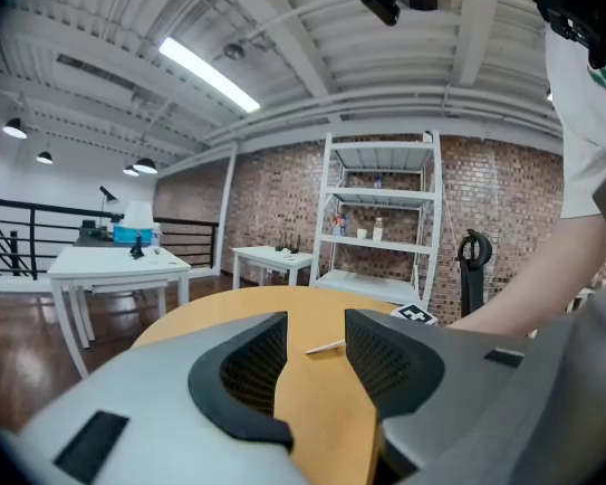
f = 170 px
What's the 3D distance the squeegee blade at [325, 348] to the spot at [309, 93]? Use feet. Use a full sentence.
The actual distance between the squeegee blade at [325, 348] and the spot at [309, 93] is close to 9.4 feet.

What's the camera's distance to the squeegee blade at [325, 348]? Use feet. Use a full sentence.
The squeegee blade at [325, 348] appears at a camera distance of 1.4 feet.

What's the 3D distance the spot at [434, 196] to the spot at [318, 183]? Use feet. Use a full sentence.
The spot at [434, 196] and the spot at [318, 183] sit about 5.0 feet from each other.

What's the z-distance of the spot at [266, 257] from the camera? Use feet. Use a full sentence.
In this image, the depth of the spot at [266, 257] is roughly 5.5 feet.

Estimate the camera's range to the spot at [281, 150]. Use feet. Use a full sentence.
The estimated depth of the spot at [281, 150] from the camera is 8.4 feet.

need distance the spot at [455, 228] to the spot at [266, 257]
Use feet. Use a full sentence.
Between the spot at [455, 228] and the spot at [266, 257], the distance is 6.8 feet.

